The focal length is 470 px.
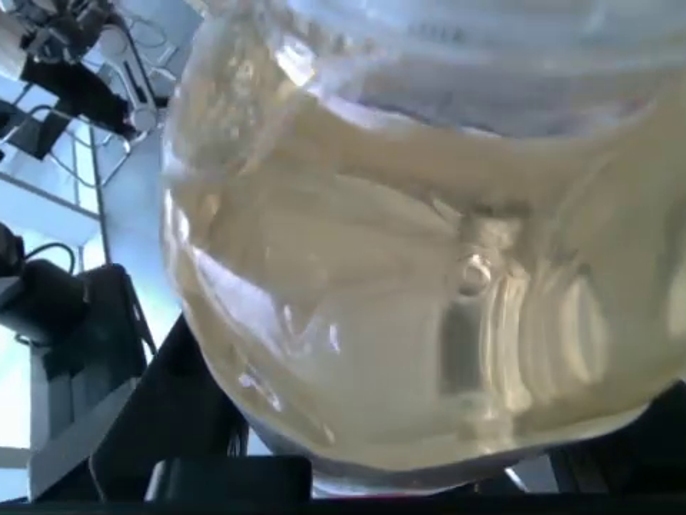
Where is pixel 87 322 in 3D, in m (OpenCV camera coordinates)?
(-0.313, 0.080, 0.567)

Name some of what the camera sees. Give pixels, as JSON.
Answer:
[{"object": "bottle", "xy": [456, 286]}]

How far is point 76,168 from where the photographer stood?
9.850ft

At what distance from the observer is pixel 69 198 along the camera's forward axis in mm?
2811

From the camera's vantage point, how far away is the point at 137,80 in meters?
1.878

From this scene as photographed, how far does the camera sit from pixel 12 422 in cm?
158.4

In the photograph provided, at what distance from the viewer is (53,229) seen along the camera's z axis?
2.620 metres

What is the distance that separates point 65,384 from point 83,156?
10.082 ft

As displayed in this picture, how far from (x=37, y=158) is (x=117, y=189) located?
542mm

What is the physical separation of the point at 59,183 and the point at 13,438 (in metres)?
1.789

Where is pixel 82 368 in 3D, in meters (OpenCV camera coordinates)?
(-0.297, 0.126, 0.526)

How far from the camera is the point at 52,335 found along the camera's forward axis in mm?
553

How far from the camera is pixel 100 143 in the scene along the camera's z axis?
3.219 meters

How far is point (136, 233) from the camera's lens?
2480 millimetres
